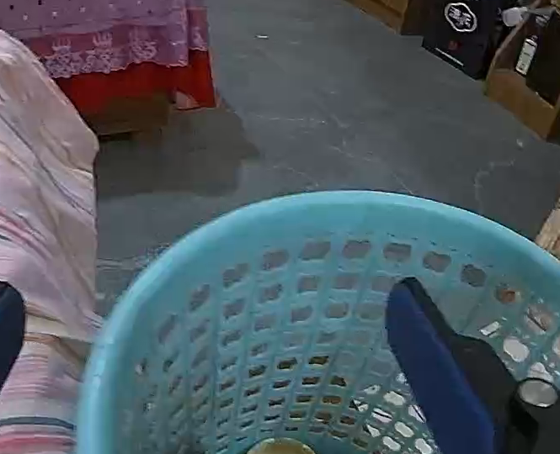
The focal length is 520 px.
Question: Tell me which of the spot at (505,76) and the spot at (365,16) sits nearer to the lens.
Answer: The spot at (505,76).

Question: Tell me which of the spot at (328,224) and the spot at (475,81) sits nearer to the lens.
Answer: The spot at (328,224).

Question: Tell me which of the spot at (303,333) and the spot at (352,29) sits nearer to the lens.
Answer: The spot at (303,333).

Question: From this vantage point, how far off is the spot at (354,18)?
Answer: Approximately 192 centimetres.

